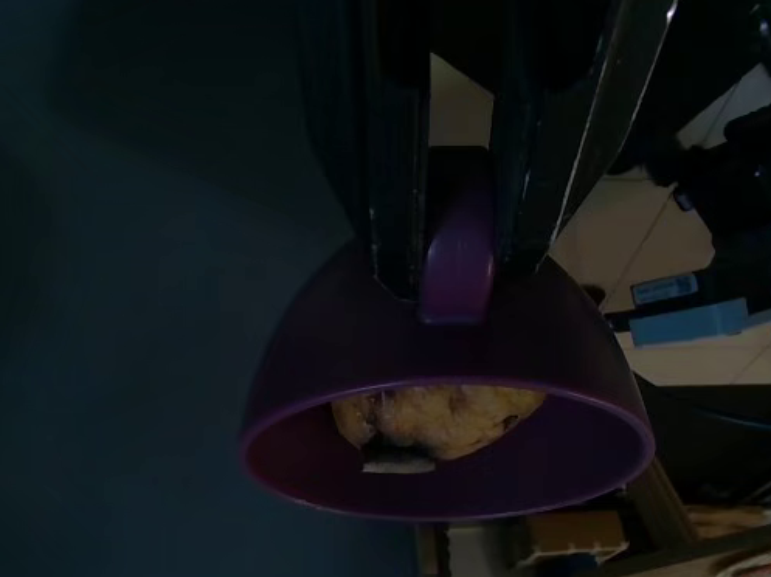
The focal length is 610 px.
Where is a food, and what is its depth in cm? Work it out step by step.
Position in the image: (405, 428)
Endpoints: (343, 434), (520, 421)
Span in the image = √((520 - 343)² + (434 - 421)²) = 177 px
Physical span ≈ 4.5 cm
Distance = focal length · physical span / span in the image = 610 · 4.5 / 177 = 15.5 cm
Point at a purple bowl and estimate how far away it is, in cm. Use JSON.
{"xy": [348, 338], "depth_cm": 10.0}
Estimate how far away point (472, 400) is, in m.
0.145
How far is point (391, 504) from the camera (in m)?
0.171
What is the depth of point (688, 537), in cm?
87.7
